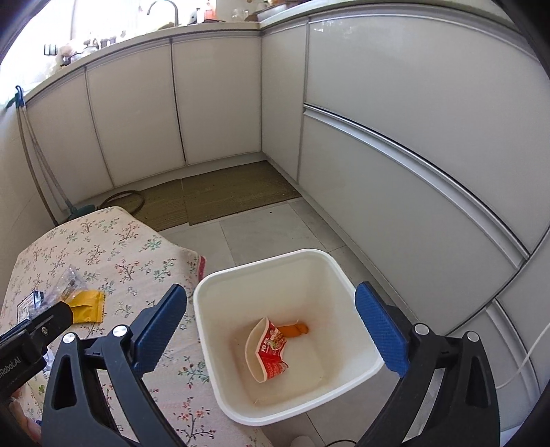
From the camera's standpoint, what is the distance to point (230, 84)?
790mm

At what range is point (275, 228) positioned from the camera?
774 mm

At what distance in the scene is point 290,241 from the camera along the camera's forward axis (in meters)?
0.72

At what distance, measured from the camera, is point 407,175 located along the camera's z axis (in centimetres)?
36.0

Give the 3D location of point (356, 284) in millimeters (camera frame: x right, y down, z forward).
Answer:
(259, 174, 592)

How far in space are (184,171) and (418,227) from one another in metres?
1.03

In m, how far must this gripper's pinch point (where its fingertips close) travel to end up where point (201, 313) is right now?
0.18

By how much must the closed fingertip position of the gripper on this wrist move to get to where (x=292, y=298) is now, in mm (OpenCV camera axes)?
(41, 104, 274)

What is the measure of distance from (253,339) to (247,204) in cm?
58.6

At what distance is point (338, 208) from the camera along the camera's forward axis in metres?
0.63

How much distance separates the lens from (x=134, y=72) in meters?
0.56

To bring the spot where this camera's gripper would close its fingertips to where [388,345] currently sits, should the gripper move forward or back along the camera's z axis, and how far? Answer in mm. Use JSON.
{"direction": "back", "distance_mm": 63}

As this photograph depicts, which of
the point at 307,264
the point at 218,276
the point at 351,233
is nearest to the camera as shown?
the point at 218,276

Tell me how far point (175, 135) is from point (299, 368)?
1005mm

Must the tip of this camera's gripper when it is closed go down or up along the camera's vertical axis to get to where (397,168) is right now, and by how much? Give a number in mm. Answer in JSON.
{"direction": "up", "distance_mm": 162}

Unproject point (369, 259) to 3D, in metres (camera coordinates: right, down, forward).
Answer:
(0.277, 0.090, 0.547)

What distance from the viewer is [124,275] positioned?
0.29 meters

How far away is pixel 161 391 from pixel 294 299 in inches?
11.93

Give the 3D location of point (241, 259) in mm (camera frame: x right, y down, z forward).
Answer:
(-95, 103, 664)

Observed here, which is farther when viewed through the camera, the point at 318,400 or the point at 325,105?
the point at 325,105

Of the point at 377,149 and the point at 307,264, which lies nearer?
the point at 307,264

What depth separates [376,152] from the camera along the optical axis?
418 mm

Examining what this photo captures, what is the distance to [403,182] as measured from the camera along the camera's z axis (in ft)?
1.23

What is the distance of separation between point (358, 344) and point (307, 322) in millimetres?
183

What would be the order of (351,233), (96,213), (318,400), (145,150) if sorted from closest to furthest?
1. (318,400)
2. (96,213)
3. (351,233)
4. (145,150)

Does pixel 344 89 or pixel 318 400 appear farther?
pixel 344 89

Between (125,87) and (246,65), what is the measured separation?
21.55 inches
